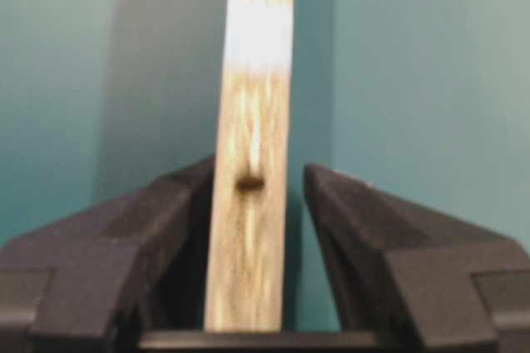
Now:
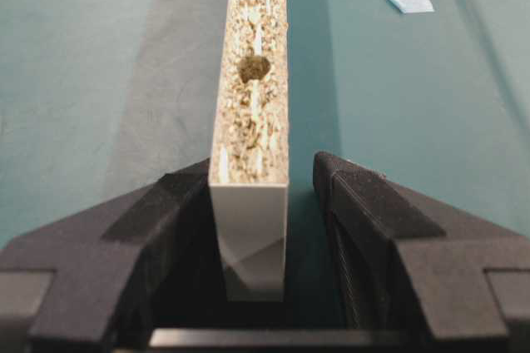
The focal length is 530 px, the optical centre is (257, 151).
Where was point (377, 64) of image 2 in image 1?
[377, 75]
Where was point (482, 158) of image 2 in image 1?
[455, 186]
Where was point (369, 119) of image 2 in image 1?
[363, 140]
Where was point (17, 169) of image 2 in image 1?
[45, 182]
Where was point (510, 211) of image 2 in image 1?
hidden
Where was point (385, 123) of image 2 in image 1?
[377, 146]
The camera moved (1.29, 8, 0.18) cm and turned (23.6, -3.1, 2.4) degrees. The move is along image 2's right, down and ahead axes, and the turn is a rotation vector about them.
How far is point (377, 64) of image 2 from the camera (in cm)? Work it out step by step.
Match in image 1: (377, 75)
Lens distortion: small
Without the rotation = (377, 75) rotated by (-23.6, 3.1, -2.4) degrees = (413, 292)
Shift in y = 292 - 64 = 228 px
Pixels from centre = 292 - 151 = 141 px
Depth = (focal length × move down - pixels from centre × move ahead) / shift = (530 × 8 - 141 × 0.18) / 228 = (4240 - 25.38) / 228 = 4214.62 / 228 = 18.5 cm
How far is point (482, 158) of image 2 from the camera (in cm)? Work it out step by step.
Match in image 1: (455, 186)
Lens distortion: small
Without the rotation = (455, 186) rotated by (-23.6, 3.1, -2.4) degrees = (522, 418)
Shift in y = 418 - 158 = 260 px
Pixels from centre = 418 - 151 = 267 px
Depth = (focal length × move down - pixels from centre × move ahead) / shift = (530 × 8 - 267 × 0.18) / 260 = (4240 - 48.06) / 260 = 4191.94 / 260 = 16.1 cm
